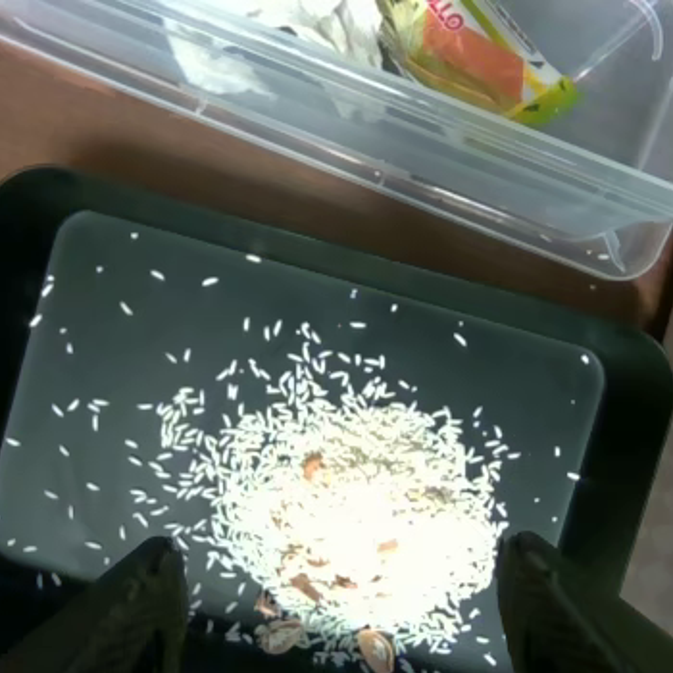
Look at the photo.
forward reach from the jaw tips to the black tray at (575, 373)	0.168 m
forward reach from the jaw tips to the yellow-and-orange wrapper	0.210 m
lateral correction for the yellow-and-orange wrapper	Right
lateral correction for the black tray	Right
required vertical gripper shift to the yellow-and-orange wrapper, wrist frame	0.071 m up
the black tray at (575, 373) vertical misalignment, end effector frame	0.058 m down
